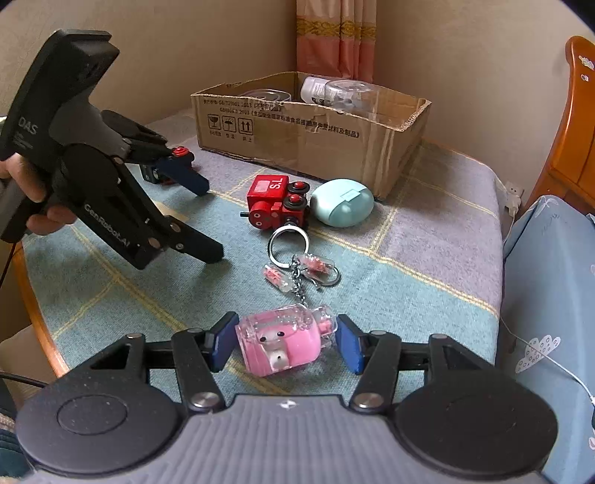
From the viewpoint of this photo, pixel (243, 379) is 5.6 inches away.
The pink bottle keychain near (285, 344) and the white bottle near (316, 88) are 15.7 inches apart.
The distance between the lens and the white bottle near (316, 88) is 14.8 inches.
From the lens, the cardboard box near (309, 127) is about 9.6 inches away.
The distance of the cardboard box near (309, 127) from the red toy train block near (277, 203) is about 3.6 inches.
The depth of the pink bottle keychain near (285, 344) is 4.7 inches.
